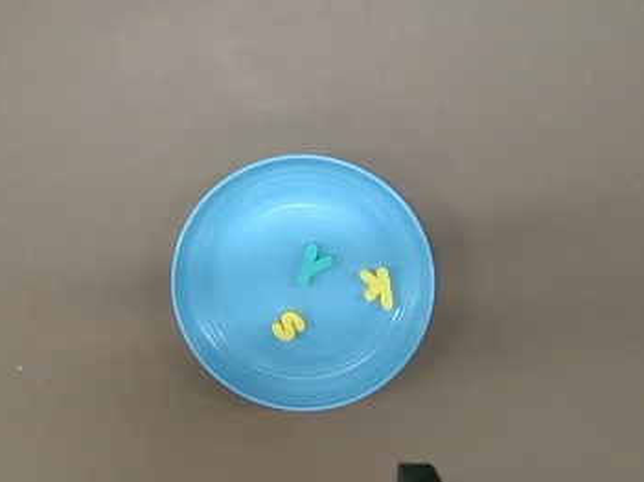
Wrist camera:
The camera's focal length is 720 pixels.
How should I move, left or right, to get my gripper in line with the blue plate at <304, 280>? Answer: Right
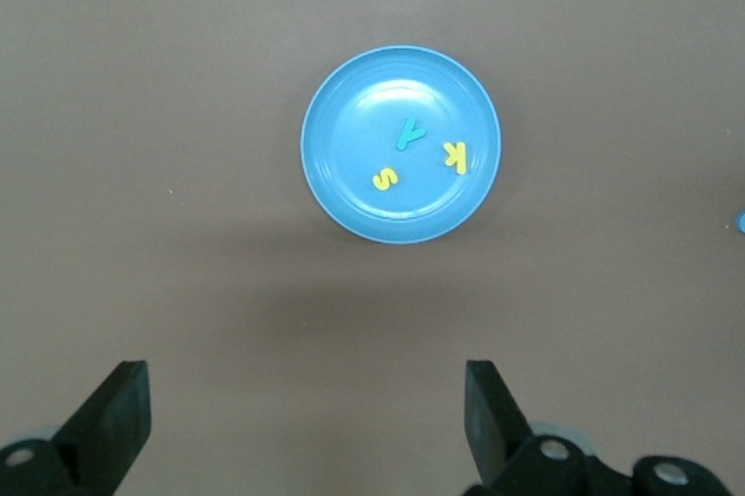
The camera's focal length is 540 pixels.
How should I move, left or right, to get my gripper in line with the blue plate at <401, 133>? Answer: Right
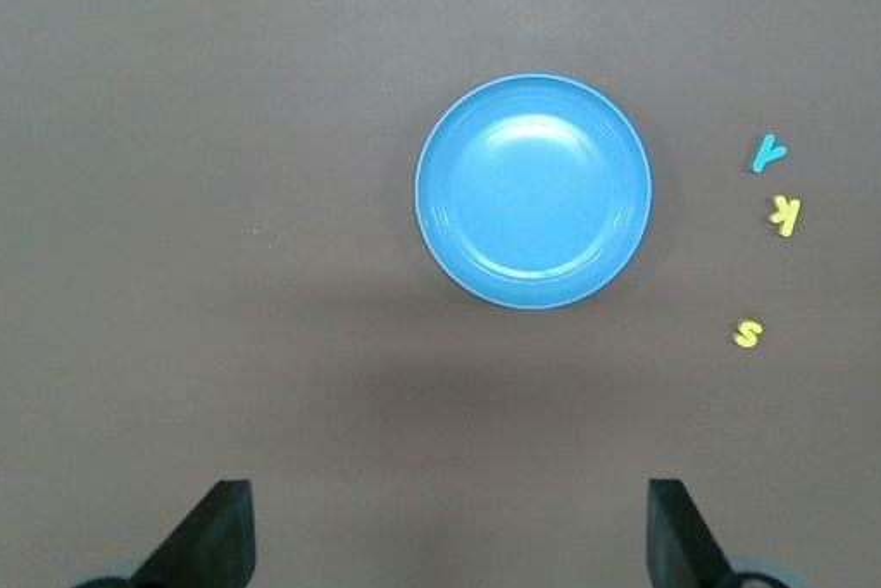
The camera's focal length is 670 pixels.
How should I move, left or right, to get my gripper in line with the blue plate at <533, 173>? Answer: Right
